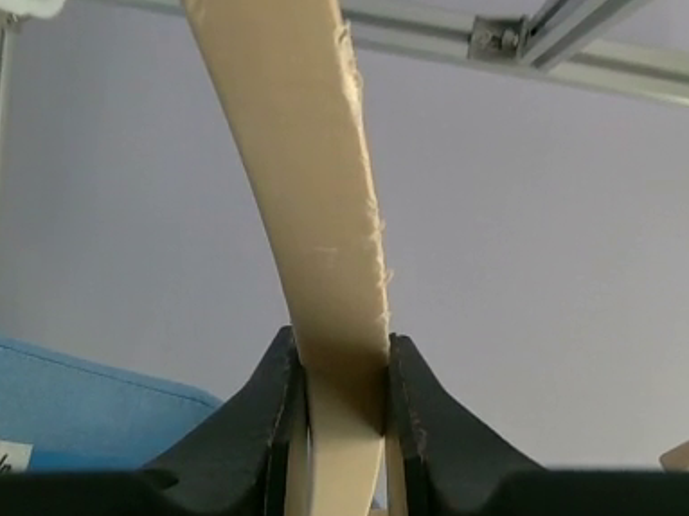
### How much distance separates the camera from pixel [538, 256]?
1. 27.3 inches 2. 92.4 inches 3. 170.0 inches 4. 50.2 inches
1.

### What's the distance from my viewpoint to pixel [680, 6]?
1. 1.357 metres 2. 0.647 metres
2.

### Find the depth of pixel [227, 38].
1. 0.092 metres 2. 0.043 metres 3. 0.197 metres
1.

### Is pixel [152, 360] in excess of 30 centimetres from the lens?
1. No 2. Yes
2.

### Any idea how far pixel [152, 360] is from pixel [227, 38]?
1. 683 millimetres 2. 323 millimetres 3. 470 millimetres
1.

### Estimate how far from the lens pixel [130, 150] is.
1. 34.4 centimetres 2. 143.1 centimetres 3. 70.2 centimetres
3.

